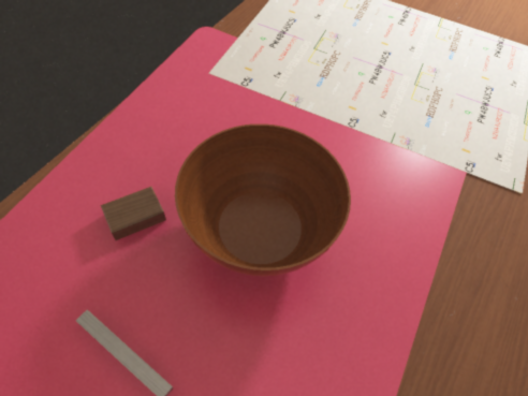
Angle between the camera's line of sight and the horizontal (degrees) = 57
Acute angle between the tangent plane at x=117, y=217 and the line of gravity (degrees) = 90
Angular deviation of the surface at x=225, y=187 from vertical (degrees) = 37
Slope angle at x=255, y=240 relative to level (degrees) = 0
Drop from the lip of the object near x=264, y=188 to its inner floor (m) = 0.05
